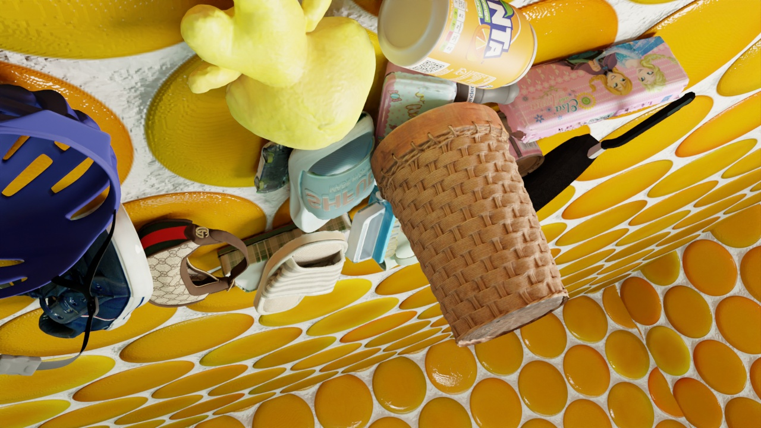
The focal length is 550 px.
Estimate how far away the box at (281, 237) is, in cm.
84.4
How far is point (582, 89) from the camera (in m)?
0.638
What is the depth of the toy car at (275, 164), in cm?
61.7
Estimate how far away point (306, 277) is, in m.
0.809
